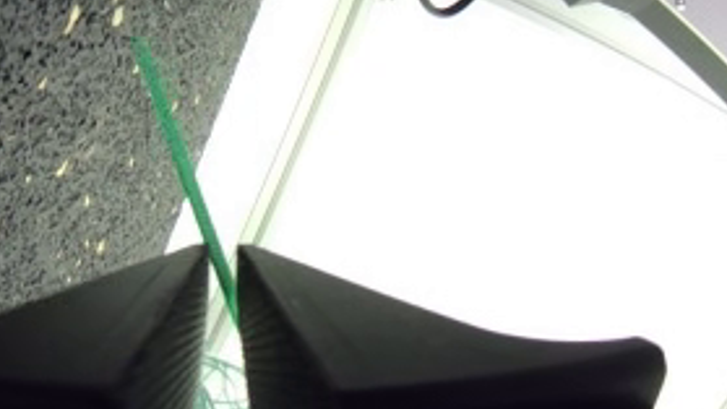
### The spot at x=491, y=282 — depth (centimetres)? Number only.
72.5

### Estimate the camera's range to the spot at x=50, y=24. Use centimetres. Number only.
11.9

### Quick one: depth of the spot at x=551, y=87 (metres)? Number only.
0.660

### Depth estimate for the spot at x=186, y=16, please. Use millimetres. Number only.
198

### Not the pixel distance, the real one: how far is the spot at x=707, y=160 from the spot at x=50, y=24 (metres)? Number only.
0.751

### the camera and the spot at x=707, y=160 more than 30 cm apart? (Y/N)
Y.

